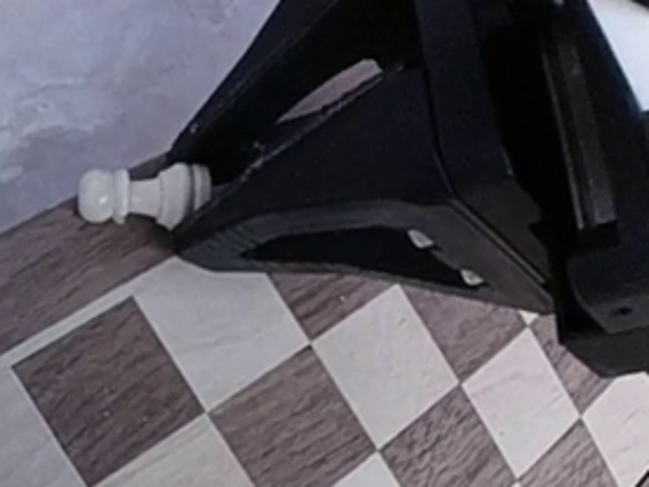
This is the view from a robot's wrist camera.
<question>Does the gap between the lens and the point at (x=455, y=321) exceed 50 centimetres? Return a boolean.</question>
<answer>False</answer>
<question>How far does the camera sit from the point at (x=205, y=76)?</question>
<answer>23.4 centimetres.</answer>
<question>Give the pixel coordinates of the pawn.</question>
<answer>(x=137, y=196)</answer>
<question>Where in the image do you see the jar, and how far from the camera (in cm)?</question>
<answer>Not in frame.</answer>
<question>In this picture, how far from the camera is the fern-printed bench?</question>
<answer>Can't see any fern-printed bench.</answer>
